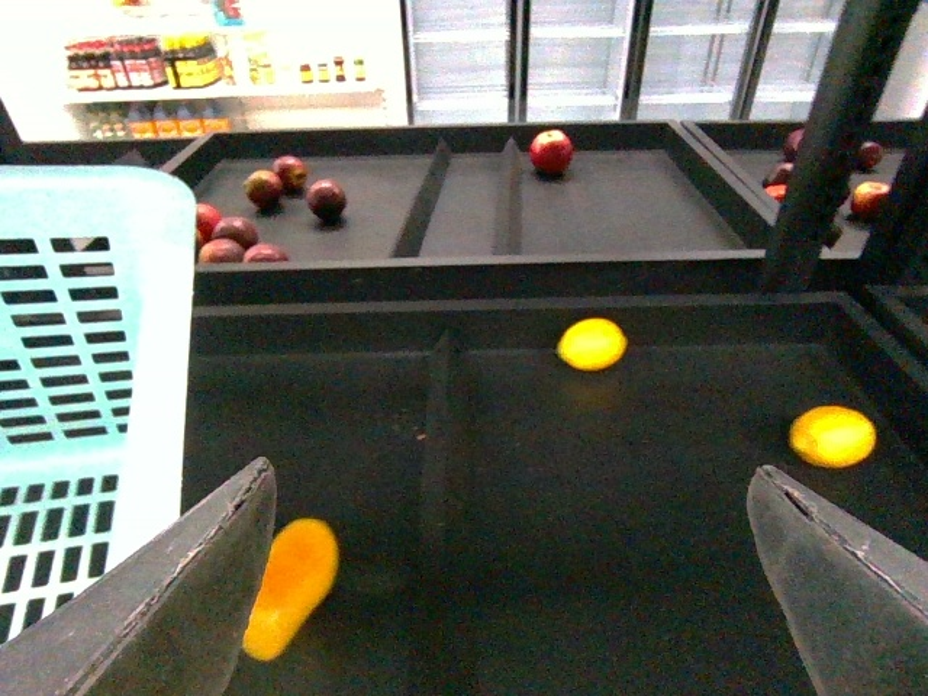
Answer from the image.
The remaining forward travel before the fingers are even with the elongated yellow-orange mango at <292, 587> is 21.7 centimetres.
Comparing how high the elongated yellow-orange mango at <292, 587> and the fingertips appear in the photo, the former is lower.
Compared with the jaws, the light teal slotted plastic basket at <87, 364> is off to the left.
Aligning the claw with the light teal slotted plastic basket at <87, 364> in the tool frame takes 23.6 centimetres left and 10.8 centimetres down.
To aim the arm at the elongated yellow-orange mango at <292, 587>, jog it 14.2 centimetres left and 30.8 centimetres down.
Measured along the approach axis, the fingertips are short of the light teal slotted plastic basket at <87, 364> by 21.9 centimetres.
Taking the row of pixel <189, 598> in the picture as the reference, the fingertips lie above it.
